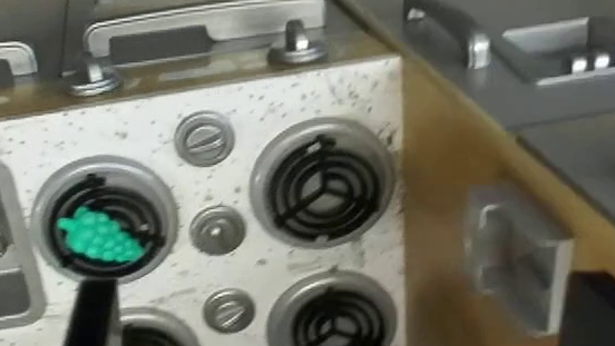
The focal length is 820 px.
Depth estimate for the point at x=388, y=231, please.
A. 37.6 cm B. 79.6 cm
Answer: B.
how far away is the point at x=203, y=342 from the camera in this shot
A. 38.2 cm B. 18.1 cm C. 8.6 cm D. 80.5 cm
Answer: D.
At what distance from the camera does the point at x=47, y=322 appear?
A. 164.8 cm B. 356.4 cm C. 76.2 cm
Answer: C.
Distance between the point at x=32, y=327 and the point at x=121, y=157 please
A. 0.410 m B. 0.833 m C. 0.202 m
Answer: C.
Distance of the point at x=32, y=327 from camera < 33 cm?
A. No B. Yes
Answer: A.
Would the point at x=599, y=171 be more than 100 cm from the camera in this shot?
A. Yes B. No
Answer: B.
